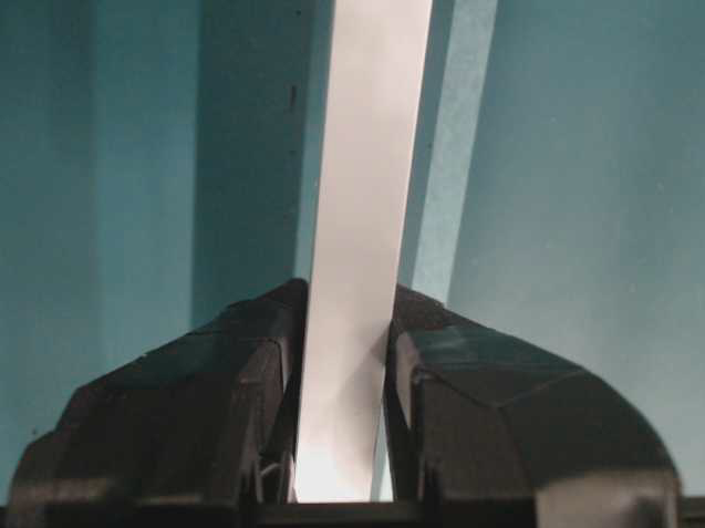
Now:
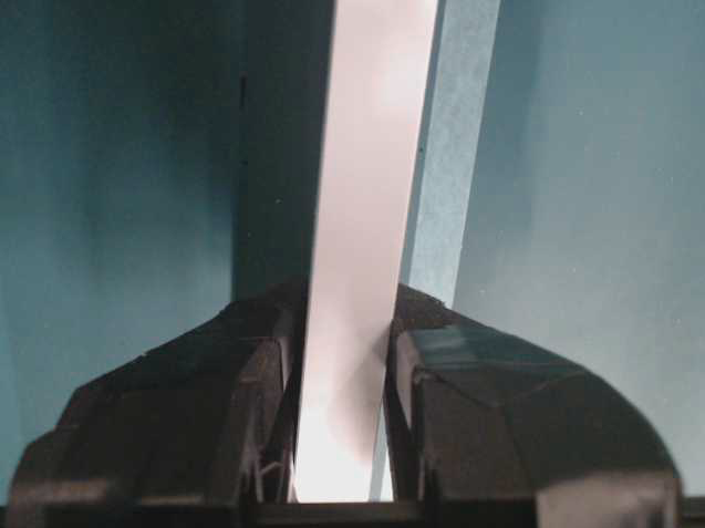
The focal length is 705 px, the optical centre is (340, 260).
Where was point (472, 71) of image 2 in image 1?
[469, 84]
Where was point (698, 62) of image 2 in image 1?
[645, 80]
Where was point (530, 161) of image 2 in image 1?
[514, 156]
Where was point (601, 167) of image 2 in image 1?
[570, 162]
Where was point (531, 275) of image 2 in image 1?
[515, 249]
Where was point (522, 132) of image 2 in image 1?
[508, 133]
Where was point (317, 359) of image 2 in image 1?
moved
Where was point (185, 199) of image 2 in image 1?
[240, 180]
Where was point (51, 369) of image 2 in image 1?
[122, 320]
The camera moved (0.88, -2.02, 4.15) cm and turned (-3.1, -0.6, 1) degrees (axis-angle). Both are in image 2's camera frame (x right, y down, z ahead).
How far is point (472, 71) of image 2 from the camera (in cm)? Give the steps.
In image 1: (469, 84)
Lens distortion: small
Without the rotation = (469, 84) rotated by (3.1, 0.6, -1) degrees = (475, 40)
Parallax in y = 40 - 71 = -31 px
Pixels from centre = 40 - 260 = -220 px
Depth = (focal length * move down - pixels from centre * move ahead) / parallax = (705 * (-2.02) - (-220) * 4.15) / (-31) = (-1424.1 - (-913)) / (-31) = -511.1 / (-31) = 16.5 cm
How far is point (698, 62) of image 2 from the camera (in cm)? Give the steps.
In image 1: (645, 80)
Lens distortion: small
Without the rotation = (645, 80) rotated by (3.1, 0.6, -1) degrees = (655, 32)
Parallax in x = 655 - 698 = -43 px
Pixels from centre = 655 - 340 = 315 px
Depth = (focal length * move right - pixels from centre * move ahead) / parallax = (705 * 0.88 - 315 * 4.15) / (-43) = (620.4 - 1307.25) / (-43) = -686.85 / (-43) = 16.0 cm
